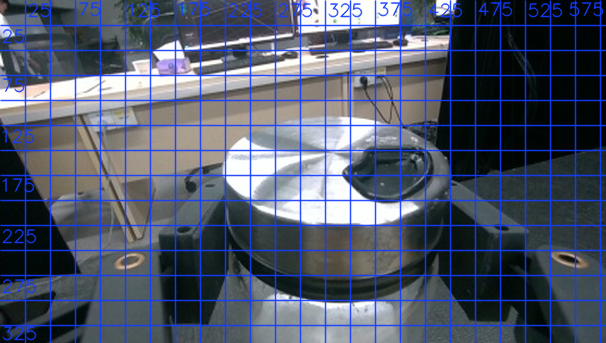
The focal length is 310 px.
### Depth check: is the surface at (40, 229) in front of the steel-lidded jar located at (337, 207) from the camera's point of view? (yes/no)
No.

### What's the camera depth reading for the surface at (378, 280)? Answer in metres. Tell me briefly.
I'd say 0.065m.

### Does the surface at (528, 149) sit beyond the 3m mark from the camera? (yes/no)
No.

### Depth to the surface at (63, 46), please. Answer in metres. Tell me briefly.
The depth is 1.707m.

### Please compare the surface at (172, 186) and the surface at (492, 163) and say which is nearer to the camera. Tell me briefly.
The surface at (492, 163) is in front.

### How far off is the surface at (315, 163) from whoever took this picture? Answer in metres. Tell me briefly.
The surface at (315, 163) sits about 0.076m away.

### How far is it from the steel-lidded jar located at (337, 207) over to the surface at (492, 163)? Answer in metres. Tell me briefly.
It's about 1.539m.

